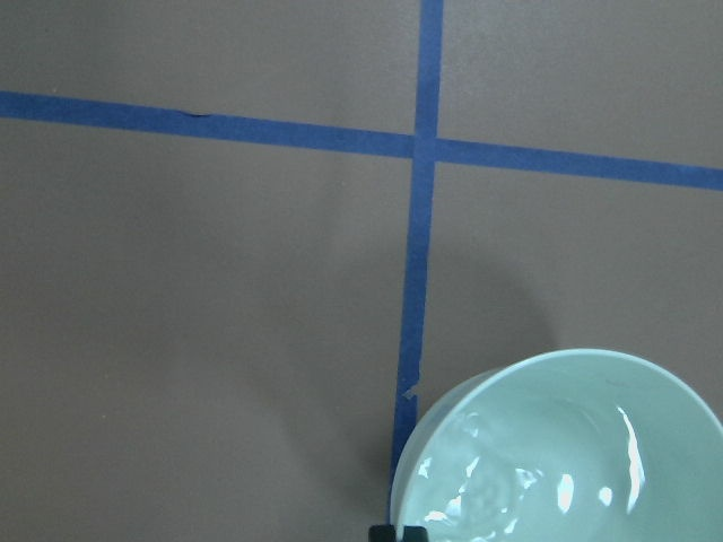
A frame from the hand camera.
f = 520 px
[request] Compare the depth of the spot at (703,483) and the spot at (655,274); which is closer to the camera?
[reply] the spot at (703,483)
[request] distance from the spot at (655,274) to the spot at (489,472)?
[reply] 11.9 cm
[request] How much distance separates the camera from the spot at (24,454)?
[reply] 20.5 cm
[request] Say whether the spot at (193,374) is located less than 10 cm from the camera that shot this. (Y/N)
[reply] N
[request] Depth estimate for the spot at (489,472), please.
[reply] 21.4 cm
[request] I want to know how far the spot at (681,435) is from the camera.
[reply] 19.2 cm
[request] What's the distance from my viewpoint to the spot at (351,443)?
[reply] 22.1 cm
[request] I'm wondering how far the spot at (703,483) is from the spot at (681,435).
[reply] 1.8 cm
